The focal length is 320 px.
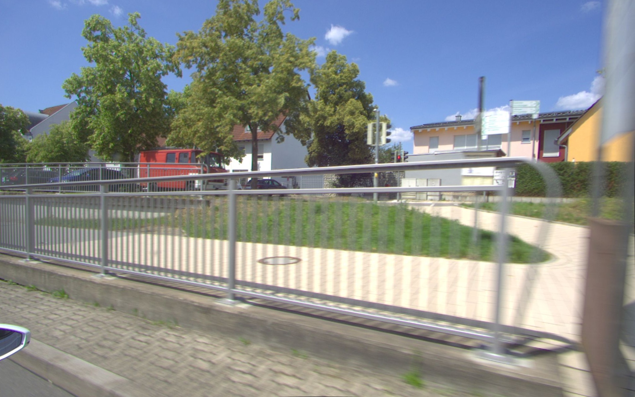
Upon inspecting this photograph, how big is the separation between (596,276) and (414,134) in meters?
28.9

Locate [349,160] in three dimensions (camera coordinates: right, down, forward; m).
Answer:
(2.19, -2.92, 22.21)

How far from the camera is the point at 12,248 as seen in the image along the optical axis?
244 inches

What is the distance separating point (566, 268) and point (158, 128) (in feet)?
65.9

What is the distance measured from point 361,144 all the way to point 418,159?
5930mm

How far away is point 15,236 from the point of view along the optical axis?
6.08m

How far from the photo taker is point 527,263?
5292mm

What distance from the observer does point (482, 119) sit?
18.5 feet

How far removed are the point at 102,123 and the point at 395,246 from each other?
17.2 meters

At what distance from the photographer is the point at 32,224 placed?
226 inches

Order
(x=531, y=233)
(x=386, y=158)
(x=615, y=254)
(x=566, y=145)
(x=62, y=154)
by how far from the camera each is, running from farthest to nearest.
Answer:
1. (x=62, y=154)
2. (x=386, y=158)
3. (x=566, y=145)
4. (x=531, y=233)
5. (x=615, y=254)

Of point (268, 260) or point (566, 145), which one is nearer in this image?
point (268, 260)

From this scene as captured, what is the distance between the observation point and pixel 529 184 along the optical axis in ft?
63.0

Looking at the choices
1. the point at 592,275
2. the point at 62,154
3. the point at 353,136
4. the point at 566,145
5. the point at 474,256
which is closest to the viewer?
the point at 592,275

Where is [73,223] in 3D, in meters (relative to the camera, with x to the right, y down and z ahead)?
(-3.81, 0.29, 5.06)

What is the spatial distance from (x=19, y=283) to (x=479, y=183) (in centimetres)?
840

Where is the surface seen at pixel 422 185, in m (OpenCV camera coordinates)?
(7.27, -1.27, 22.50)

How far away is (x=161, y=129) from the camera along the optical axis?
63.3 feet

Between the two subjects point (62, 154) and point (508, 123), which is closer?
point (508, 123)

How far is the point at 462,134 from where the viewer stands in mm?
29246

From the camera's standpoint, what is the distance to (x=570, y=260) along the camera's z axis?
550 centimetres

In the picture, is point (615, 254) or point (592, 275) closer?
point (615, 254)

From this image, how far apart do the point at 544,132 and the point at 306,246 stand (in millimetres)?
27116
